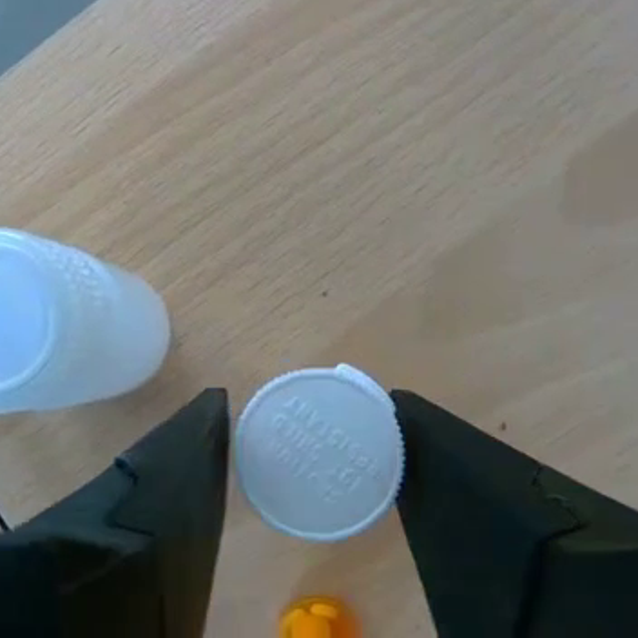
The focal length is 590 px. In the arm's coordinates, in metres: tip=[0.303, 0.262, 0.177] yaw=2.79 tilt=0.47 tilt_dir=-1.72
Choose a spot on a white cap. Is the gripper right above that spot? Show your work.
White cap: at (314, 452)
Where the gripper would land: (318, 418)
Gap right in the image ≈ -0.001 m
Gap up in the image ≈ -0.004 m
Image right, in the arm's axes = (cos(yaw), sin(yaw)) = (cos(2.79), sin(2.79)) = (-0.939, 0.344)
Image up, in the arm's axes = (-sin(yaw), cos(yaw)) = (-0.344, -0.939)
Move = gap right × image right + gap up × image up = -0.001 × (-0.939, 0.344) + (-0.004) × (-0.344, -0.939) = (0.002, 0.003) m
Target = tip + move = (0.303, 0.262) + (0.002, 0.003) = (0.305, 0.265) m
Distance to move = √(0.002² + 0.003²) = 0.004 m
Lined up (within 0.02 m)? 0.004 < 0.02, so yes
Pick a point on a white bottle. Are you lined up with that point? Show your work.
White bottle: at (26, 325)
Where the gripper would land: (318, 418)
Gap right in the image ≈ -0.047 m
Gap up in the image ≈ 0.016 m
Image right, in the arm's axes = (cos(yaw), sin(yaw)) = (cos(2.79), sin(2.79)) = (-0.939, 0.344)
Image up, in the arm's axes = (-sin(yaw), cos(yaw)) = (-0.344, -0.939)
Move = gap right × image right + gap up × image up = -0.047 × (-0.939, 0.344) + 0.016 × (-0.344, -0.939) = (0.039, -0.031) m
Target = tip + move = (0.303, 0.262) + (0.039, -0.031) = (0.342, 0.231) m
Distance to move = √(0.039² + (-0.031)²) = 0.050 m
Lined up (within 0.02 m)? 0.050 ≥ 0.02, so no
